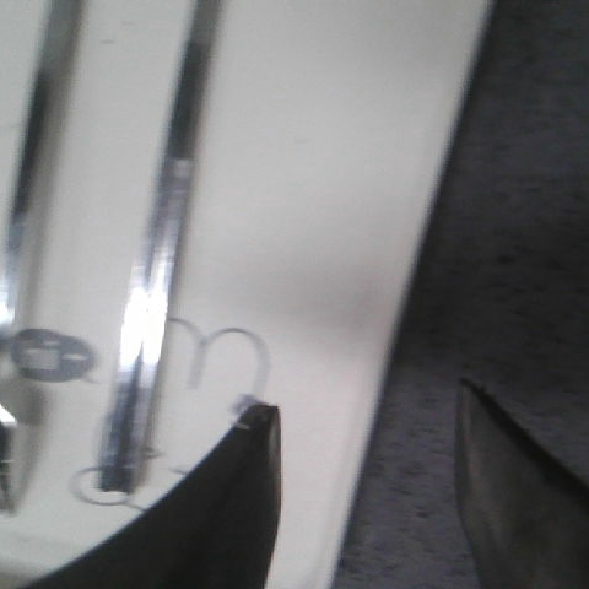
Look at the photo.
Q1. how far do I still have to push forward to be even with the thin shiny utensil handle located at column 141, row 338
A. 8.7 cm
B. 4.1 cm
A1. A

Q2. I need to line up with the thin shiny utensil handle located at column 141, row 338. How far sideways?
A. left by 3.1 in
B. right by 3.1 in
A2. A

